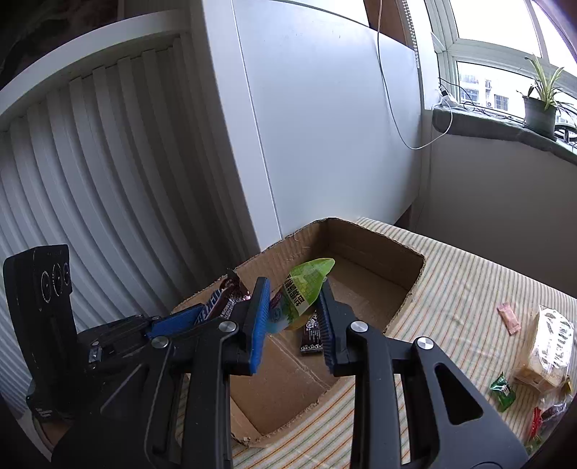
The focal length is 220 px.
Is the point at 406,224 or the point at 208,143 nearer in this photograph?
the point at 208,143

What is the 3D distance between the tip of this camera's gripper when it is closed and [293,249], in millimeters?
175

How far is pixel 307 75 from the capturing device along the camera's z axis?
24.3 centimetres

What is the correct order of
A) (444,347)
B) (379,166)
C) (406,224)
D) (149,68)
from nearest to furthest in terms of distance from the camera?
(444,347), (149,68), (379,166), (406,224)

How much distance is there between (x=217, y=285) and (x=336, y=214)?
9.26 inches

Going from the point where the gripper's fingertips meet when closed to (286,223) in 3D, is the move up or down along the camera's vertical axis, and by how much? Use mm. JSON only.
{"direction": "up", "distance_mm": 43}

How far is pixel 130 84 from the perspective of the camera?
0.199m

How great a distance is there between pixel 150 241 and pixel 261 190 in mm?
206

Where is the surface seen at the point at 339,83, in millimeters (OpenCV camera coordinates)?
(78, -225, 286)

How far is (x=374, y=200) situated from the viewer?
0.471 m

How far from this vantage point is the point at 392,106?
1.360 ft

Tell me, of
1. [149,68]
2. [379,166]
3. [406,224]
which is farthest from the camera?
[406,224]

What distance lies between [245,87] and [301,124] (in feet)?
0.314

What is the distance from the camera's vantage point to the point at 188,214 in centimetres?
33.2

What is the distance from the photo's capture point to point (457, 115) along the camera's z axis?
461 mm

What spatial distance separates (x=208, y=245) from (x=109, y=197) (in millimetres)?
192

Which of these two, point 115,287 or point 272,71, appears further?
point 115,287

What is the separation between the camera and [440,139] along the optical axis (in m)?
0.548

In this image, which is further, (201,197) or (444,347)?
(201,197)

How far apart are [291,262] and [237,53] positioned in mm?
270

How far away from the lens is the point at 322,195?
0.340 m

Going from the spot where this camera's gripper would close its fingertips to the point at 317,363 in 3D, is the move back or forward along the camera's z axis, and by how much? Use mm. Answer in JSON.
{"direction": "forward", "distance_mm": 68}

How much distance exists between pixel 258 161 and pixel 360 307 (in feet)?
0.682

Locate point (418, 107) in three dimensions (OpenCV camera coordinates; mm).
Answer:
(399, -373, 529)

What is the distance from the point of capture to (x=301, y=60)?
0.229 meters

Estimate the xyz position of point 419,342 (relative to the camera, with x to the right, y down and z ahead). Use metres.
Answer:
(0.047, 0.042, 0.063)

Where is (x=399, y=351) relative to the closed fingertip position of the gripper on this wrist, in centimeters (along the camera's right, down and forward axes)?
(3.9, 0.8, -6.5)
